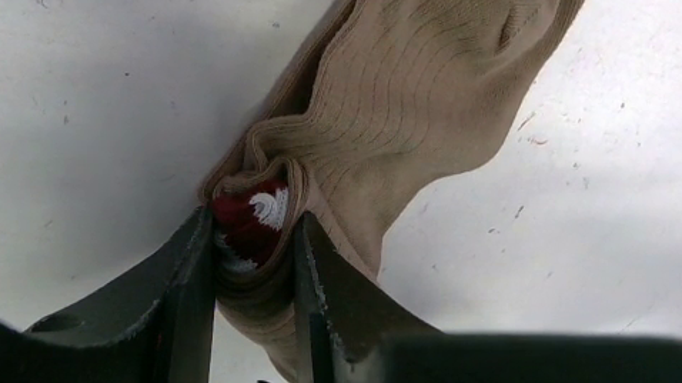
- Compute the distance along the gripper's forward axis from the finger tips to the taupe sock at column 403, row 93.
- 0.033 m more.
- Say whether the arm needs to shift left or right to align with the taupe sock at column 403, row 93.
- Right!
